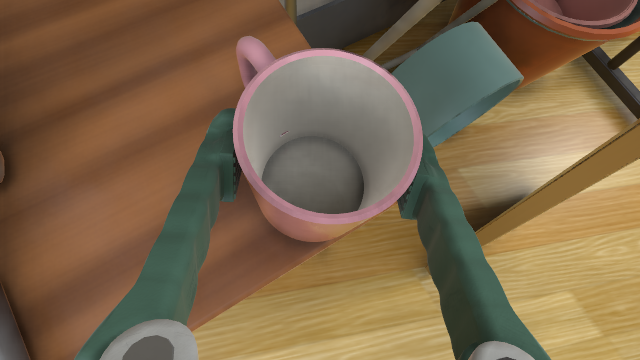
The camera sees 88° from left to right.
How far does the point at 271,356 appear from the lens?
1.862 feet

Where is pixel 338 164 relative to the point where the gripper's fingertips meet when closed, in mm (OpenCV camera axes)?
(12, 6, 48)

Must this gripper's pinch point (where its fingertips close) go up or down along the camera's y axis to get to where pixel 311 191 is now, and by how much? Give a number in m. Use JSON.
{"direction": "down", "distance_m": 0.024}

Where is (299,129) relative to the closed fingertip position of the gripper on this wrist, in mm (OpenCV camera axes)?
(-14, -17, 39)

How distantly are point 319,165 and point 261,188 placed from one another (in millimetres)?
99

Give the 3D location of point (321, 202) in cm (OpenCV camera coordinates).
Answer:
(0.1, 1.5, 21.5)

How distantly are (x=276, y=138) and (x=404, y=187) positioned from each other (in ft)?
0.327

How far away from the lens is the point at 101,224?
8.00 inches

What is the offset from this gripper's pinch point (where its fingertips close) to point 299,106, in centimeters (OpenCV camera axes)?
(-1.2, -2.5, 1.0)

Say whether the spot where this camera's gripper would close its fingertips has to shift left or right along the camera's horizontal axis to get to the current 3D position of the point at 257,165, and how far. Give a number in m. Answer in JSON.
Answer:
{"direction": "left", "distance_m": 0.037}

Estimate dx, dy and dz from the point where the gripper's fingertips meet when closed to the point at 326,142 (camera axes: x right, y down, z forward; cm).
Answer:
(0.4, -1.0, 5.2)

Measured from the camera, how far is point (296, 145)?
0.225 m

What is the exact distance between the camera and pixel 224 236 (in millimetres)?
209

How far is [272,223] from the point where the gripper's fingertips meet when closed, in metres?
0.055

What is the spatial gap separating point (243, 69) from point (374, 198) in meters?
0.101

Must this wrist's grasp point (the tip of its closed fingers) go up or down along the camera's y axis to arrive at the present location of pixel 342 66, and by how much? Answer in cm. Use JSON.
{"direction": "up", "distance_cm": 3.7}

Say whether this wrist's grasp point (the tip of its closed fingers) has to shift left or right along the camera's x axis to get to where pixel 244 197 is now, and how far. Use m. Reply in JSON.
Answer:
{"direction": "left", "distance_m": 0.050}

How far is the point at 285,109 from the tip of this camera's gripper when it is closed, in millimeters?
31

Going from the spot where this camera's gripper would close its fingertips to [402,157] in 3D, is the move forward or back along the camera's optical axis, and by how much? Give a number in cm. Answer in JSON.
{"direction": "back", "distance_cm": 2.4}

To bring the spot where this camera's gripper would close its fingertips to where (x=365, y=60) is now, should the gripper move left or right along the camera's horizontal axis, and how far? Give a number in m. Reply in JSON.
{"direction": "right", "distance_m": 0.020}
